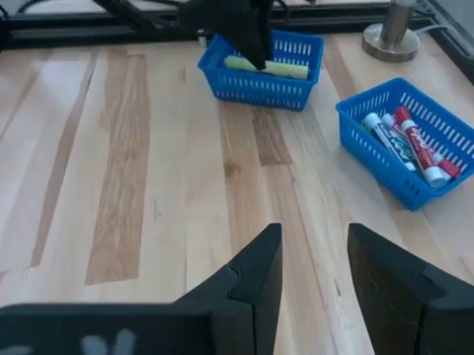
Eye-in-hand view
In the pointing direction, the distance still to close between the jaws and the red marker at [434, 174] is 22.3 centimeters.
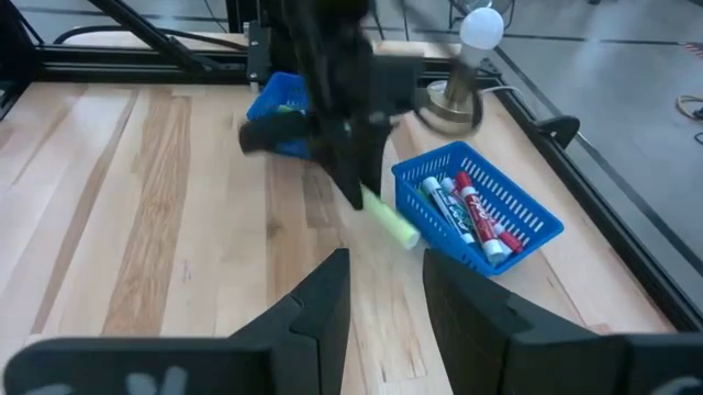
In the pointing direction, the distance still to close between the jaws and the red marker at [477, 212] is 25.9 centimeters.
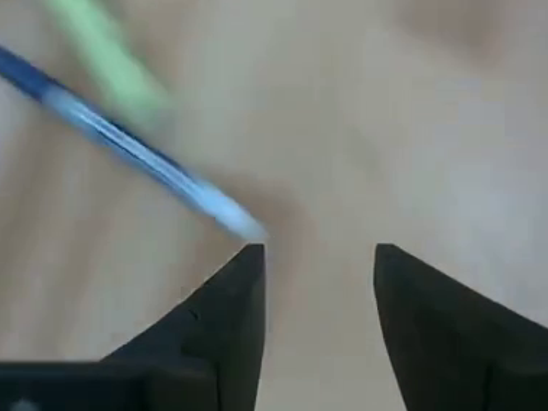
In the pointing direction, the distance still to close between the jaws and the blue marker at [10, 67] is 9.4 centimeters.
